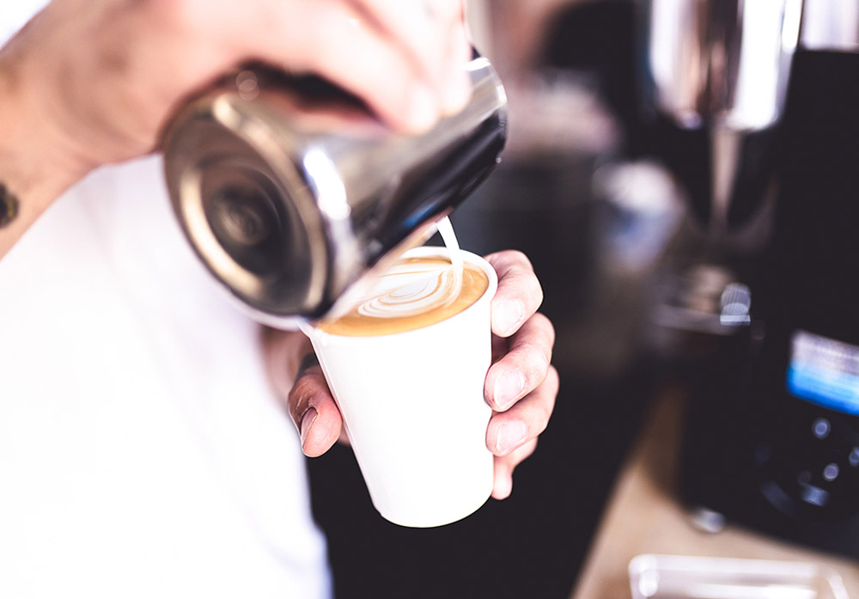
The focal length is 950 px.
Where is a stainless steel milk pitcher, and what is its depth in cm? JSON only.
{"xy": [315, 186], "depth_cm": 30.8}
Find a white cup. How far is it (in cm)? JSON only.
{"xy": [417, 409], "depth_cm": 40.2}
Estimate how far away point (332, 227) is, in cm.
31.2
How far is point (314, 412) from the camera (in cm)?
44.4
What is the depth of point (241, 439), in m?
0.550
